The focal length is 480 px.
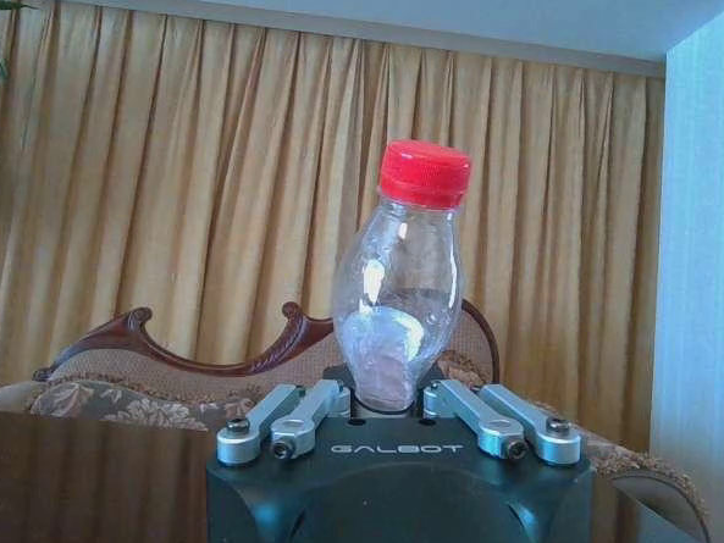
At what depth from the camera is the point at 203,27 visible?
7.877 feet

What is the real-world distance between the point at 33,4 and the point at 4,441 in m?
2.665

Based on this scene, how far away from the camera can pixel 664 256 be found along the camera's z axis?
1.985 m

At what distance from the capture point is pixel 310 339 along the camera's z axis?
1.824 metres

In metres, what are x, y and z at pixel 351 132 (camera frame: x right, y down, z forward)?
(-0.056, -0.702, 2.399)

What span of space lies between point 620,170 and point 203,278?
223.2cm

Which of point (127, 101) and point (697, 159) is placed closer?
point (697, 159)

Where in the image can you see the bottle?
(402, 298)

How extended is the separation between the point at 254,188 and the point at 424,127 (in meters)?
0.928

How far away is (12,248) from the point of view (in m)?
2.246

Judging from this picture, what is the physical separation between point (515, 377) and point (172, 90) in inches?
88.68

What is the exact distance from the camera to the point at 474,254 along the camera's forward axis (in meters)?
2.437

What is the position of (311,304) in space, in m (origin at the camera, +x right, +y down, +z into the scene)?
(-0.243, 0.159, 2.321)

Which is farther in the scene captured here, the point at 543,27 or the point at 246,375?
the point at 543,27

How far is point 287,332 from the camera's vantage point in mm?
1809

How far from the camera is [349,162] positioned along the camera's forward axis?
2.386 meters

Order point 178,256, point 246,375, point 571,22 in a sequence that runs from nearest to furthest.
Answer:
point 246,375, point 571,22, point 178,256

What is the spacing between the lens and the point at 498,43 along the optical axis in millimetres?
2382
